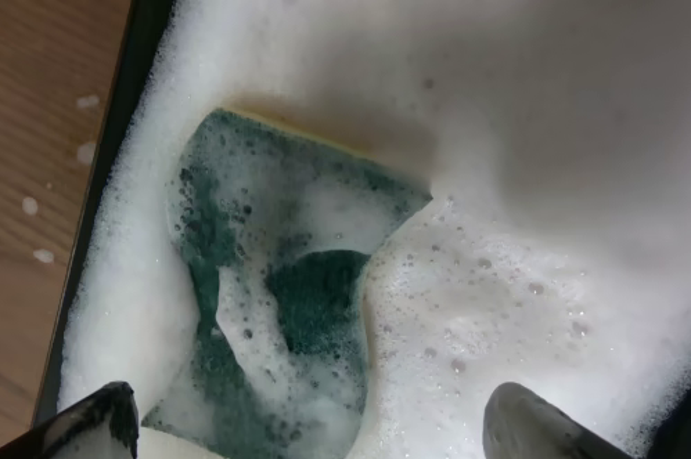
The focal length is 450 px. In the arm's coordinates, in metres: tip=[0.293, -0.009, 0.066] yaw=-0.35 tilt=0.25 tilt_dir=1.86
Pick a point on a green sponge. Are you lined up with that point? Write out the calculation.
Green sponge: pixel (283, 318)
Where the gripper would land: (333, 320)
Offset right in the image ≈ -0.015 m
Offset up in the image ≈ 0.001 m
Image right, in the arm's axes = (cos(yaw), sin(yaw)) = (cos(-0.35), sin(-0.35)) = (0.939, -0.343)
Image up, in the arm's axes = (-sin(yaw), cos(yaw)) = (0.343, 0.939)
Move = offset right * image right + offset up * image up = -0.015 * (0.939, -0.343) + 0.001 * (0.343, 0.939) = (-0.014, 0.006) m
Target = tip + move = (0.293, -0.009) + (-0.014, 0.006) = (0.279, -0.003) m
Length of the move = sqrt((-0.014)^2 + 0.006^2) = 0.015 m
Lined up (within 0.02 m)? 0.015 < 0.02, so yes
